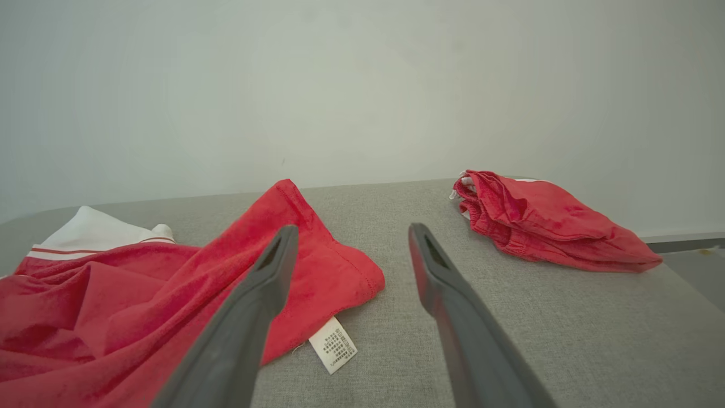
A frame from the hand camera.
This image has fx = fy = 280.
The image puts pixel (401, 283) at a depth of 25.8 cm.
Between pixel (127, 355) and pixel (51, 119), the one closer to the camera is pixel (127, 355).
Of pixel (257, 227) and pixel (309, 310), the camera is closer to pixel (309, 310).
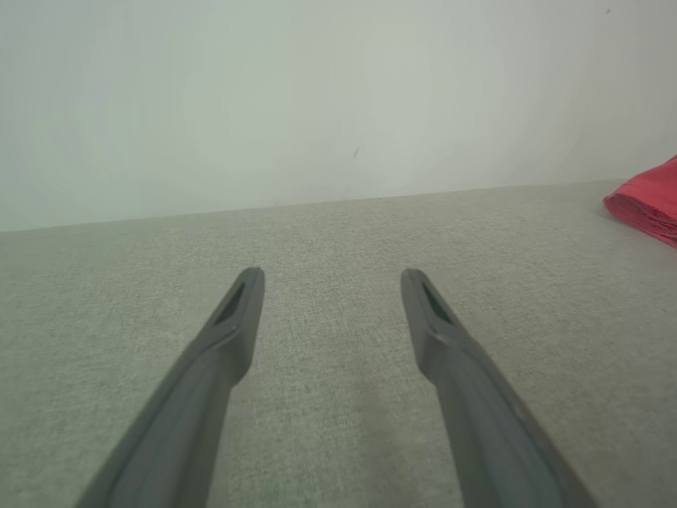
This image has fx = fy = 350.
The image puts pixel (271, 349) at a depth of 15.8 cm.
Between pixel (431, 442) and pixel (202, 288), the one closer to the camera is pixel (431, 442).
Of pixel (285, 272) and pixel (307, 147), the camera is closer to pixel (285, 272).
